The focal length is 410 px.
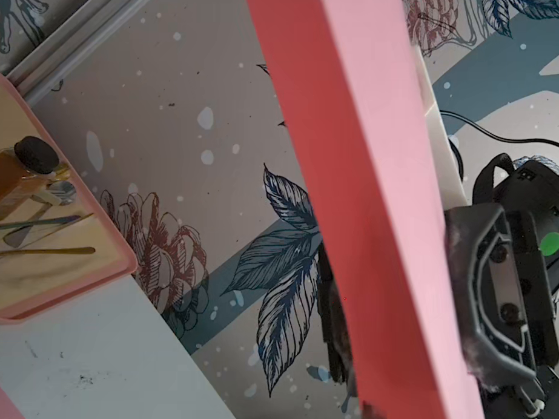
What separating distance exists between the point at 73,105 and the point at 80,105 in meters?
0.013

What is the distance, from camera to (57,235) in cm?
62.7

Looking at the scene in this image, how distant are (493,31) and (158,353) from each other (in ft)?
2.291

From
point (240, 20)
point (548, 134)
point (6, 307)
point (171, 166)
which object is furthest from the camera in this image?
point (171, 166)

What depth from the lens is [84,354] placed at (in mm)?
548

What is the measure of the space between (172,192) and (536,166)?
606mm

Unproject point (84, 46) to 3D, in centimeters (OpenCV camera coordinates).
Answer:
(-31.6, -25.7, 74.7)

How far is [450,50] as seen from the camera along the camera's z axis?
0.621m

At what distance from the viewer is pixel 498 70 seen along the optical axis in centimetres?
60.6

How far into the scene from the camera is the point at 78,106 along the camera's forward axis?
30.37 inches

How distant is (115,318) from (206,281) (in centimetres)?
16.4

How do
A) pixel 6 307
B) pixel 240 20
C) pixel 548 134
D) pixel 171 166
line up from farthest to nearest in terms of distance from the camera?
1. pixel 171 166
2. pixel 240 20
3. pixel 548 134
4. pixel 6 307

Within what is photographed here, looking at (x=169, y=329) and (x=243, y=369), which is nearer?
(x=169, y=329)

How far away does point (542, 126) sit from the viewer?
0.599 metres

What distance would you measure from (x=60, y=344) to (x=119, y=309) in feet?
0.371

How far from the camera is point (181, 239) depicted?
754mm

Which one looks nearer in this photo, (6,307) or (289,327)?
(6,307)

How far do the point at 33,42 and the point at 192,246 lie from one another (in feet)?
1.360

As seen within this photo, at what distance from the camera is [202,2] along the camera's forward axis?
0.703m

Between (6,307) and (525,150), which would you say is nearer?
(6,307)

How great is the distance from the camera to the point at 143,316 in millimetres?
675

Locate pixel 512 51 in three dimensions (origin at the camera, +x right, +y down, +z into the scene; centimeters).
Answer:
(37.6, -23.8, 59.8)

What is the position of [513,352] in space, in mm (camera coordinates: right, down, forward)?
(106, 61, 170)
